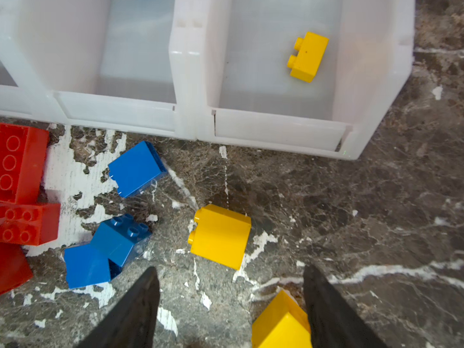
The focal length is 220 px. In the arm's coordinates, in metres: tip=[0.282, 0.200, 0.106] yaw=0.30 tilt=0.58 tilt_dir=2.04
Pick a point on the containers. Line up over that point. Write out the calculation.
Containers: pixel (187, 61)
Going straight down, the gripper lands at: (237, 238)
Error right in the picture ≈ -0.027 m
Error up in the picture ≈ 0.103 m
Picture right, in the arm's axes = (cos(yaw), sin(yaw)) = (cos(0.30), sin(0.30)) = (0.955, 0.296)
Picture up, in the arm's axes = (-sin(yaw), cos(yaw)) = (-0.296, 0.955)
Move = error right × picture right + error up × picture up = -0.027 × (0.955, 0.296) + 0.103 × (-0.296, 0.955) = (-0.056, 0.090) m
Target = tip + move = (0.282, 0.200) + (-0.056, 0.090) = (0.226, 0.290) m
Length of the move = √((-0.056)² + 0.090²) = 0.106 m
Lined up already (within 0.02 m)? 0.106 ≥ 0.02, so no
